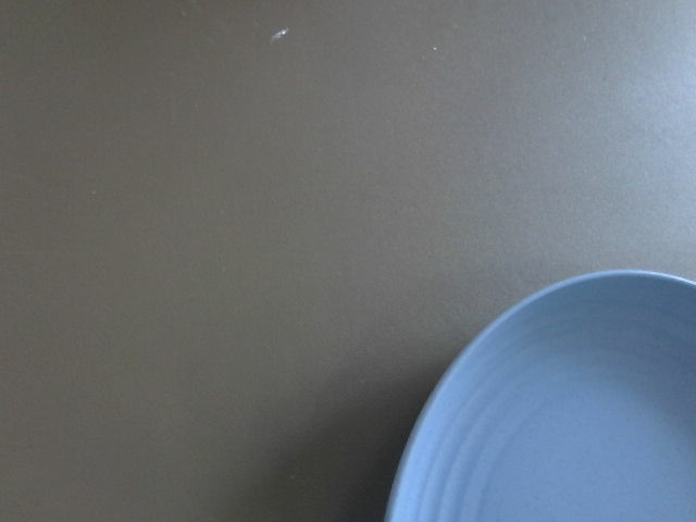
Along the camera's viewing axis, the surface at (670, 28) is 0.29 metres out.
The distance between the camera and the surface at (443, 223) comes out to 0.22 metres.
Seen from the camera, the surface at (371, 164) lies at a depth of 0.22 metres.
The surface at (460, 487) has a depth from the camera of 0.19 metres.
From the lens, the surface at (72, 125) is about 0.19 metres away.
